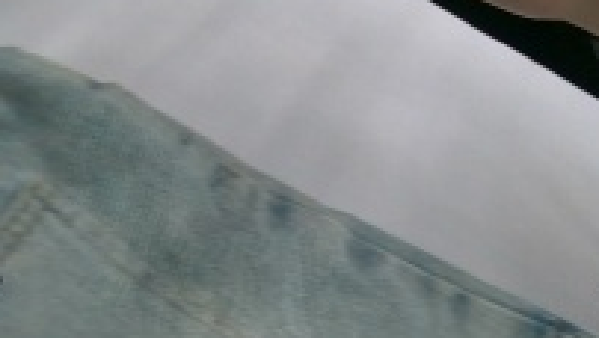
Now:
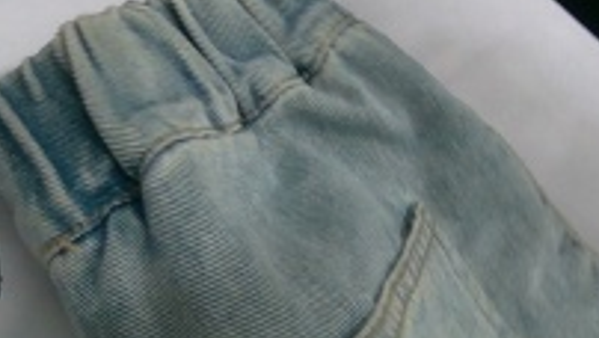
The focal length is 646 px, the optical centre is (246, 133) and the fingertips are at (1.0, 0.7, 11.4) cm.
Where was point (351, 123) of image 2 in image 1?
out of view
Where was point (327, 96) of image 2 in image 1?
out of view
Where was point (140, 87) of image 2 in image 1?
out of view
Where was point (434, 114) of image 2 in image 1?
[21, 91]
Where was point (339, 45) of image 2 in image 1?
out of view
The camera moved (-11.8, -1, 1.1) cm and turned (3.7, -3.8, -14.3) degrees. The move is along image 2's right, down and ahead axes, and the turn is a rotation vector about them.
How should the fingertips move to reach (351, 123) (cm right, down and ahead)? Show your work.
In image 1: out of view, so can't triangulate
Depth ~ 20.5 cm
Right of the camera = (x - centre x) * depth / focal length = (351 - 246) * 20.5 / 646 = 3.3 cm
Down from the camera = (y - centre y) * depth / focal length = (123 - 133) * 20.5 / 646 = -0.3 cm
Offset = (right, down, depth) - fingertips = (3.3, -0.3, 20.5) - (1.0, 0.7, 11.4) = (2.3, -1.0, 9.1) cm
Would the fingertips close on that exact spot? no
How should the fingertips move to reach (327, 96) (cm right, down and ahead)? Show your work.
In image 1: out of view, so can't triangulate
Depth ~ 19.9 cm
Right of the camera = (x - centre x) * depth / focal length = (327 - 246) * 19.9 / 646 = 2.5 cm
Down from the camera = (y - centre y) * depth / focal length = (96 - 133) * 19.9 / 646 = -1.1 cm
Offset = (right, down, depth) - fingertips = (2.5, -1.1, 19.9) - (1.0, 0.7, 11.4) = (1.5, -1.8, 8.5) cm
Would the fingertips close on that exact spot? no
